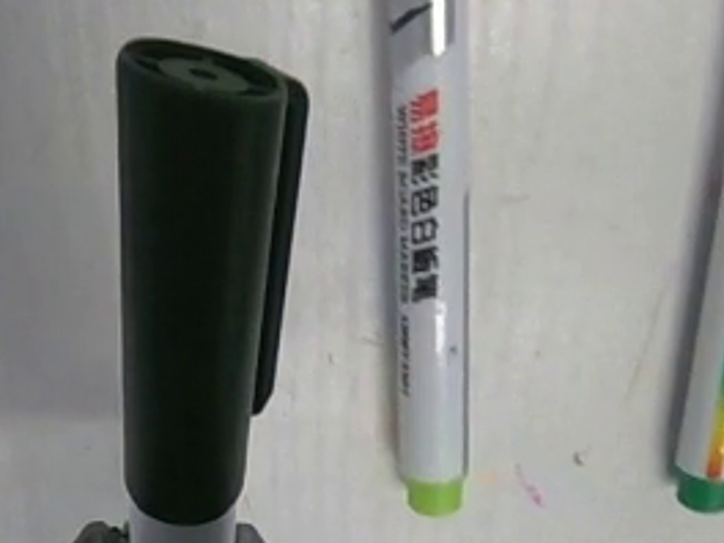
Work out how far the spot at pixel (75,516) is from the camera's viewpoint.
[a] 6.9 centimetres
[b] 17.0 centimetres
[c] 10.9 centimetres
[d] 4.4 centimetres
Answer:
[b]
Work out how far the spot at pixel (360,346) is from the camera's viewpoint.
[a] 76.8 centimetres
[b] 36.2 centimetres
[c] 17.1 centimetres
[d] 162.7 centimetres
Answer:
[c]
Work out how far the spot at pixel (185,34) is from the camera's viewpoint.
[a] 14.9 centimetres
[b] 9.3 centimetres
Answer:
[a]
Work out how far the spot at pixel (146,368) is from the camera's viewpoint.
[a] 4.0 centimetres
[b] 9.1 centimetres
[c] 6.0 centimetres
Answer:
[b]
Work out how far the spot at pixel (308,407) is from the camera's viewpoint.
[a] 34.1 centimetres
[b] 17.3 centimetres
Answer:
[b]
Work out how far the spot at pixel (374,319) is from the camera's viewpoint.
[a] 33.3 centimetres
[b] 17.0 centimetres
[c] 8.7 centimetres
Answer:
[b]
